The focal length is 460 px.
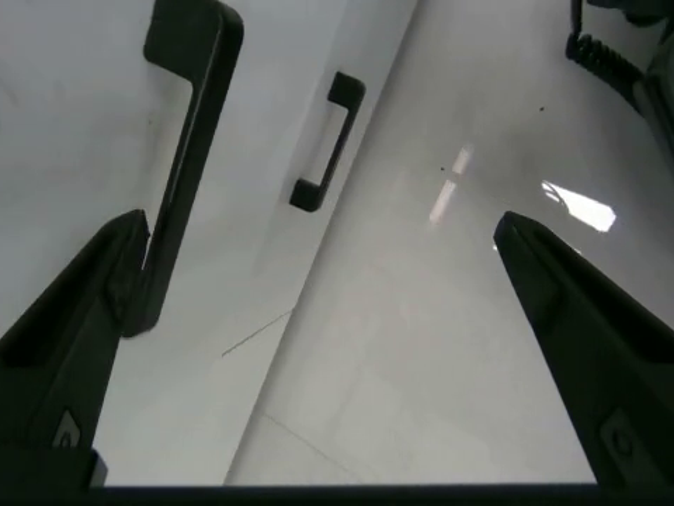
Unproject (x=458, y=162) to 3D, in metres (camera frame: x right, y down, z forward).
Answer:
(0.119, -0.089, 0.473)

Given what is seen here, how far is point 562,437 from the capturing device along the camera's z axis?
0.474 meters

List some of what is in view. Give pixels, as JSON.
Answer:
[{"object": "drawer handle", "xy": [190, 155]}]

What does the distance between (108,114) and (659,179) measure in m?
0.448

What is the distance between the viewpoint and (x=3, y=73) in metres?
0.103

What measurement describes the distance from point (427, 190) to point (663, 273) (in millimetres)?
216

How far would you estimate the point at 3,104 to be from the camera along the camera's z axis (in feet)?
0.348

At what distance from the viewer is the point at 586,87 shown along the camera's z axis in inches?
16.99

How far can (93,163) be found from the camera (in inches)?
5.48

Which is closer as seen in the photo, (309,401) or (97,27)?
(97,27)

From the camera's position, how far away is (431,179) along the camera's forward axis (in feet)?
1.585

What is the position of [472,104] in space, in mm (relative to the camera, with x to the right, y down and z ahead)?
(129, -142, 462)

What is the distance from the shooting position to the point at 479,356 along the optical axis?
490 millimetres

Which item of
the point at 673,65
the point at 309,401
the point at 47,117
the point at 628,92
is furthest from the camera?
the point at 309,401

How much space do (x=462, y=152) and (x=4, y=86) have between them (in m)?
0.422

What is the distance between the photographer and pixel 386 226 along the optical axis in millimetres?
503

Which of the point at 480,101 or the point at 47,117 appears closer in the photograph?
the point at 47,117
